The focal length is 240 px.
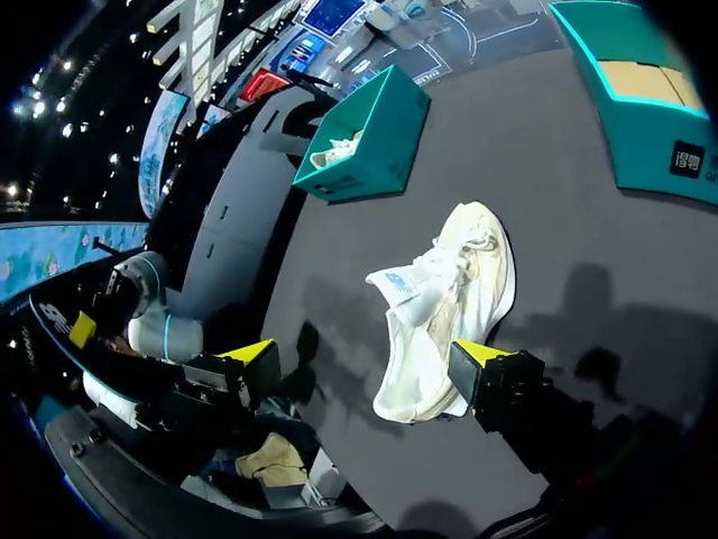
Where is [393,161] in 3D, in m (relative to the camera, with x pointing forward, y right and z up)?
(0.459, 0.060, 0.200)

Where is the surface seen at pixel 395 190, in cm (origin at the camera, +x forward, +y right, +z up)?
(49.7, 6.8, 14.7)

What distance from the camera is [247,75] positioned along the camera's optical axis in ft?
15.634

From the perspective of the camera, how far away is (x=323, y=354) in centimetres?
53.4

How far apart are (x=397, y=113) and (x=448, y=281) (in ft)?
1.324

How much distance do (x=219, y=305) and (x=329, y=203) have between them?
2.199m

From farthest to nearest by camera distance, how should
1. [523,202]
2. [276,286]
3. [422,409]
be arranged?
[276,286], [523,202], [422,409]

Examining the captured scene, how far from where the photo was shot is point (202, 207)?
212.2 cm

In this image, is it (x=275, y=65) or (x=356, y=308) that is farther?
(x=275, y=65)

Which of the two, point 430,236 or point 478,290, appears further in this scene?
point 430,236

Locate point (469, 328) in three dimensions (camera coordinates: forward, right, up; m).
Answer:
(0.221, 0.109, -0.072)

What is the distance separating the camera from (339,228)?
664 mm

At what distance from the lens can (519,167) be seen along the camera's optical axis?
11.17 inches

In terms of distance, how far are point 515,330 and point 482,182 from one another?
0.232m

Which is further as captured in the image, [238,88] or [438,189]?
[238,88]

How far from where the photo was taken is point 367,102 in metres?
0.602

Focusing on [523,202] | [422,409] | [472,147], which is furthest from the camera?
[472,147]

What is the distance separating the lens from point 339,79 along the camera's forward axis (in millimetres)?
4190

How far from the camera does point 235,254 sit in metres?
2.314

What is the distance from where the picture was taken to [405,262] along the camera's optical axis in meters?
0.423

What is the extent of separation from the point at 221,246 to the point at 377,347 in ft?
7.865

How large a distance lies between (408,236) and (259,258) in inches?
94.10

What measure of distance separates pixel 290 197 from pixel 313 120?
107.3 cm
